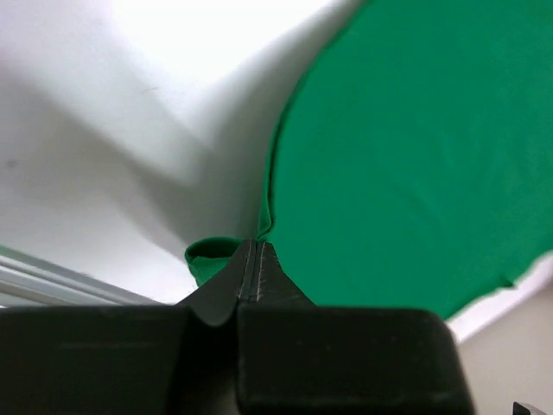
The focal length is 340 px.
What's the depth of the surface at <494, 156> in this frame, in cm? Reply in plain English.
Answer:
The range from the camera to the surface at <494, 156> is 30.9 cm.
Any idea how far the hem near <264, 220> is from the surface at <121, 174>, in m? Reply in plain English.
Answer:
The distance from the hem near <264, 220> to the surface at <121, 174> is 0.093 m.
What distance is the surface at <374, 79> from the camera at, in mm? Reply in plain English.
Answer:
From where the picture was taken, the surface at <374, 79> is about 199 mm away.
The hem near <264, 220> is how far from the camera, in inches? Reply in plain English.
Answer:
Looking through the camera, the hem near <264, 220> is about 9.0 in away.
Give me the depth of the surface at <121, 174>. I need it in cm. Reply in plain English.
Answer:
The estimated depth of the surface at <121, 174> from the camera is 17.9 cm.
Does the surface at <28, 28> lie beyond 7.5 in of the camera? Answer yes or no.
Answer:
no
